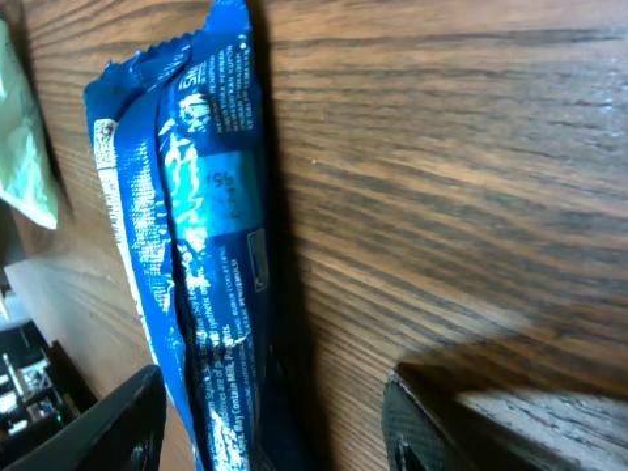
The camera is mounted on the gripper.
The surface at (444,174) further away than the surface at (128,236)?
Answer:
Nope
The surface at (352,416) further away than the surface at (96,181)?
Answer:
Nope
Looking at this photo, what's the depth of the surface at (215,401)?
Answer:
Roughly 10.0 cm
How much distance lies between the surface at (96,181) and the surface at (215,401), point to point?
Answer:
Roughly 14.6 cm
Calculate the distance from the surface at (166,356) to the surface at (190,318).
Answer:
Roughly 1.4 cm
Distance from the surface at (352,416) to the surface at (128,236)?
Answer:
Roughly 7.4 cm
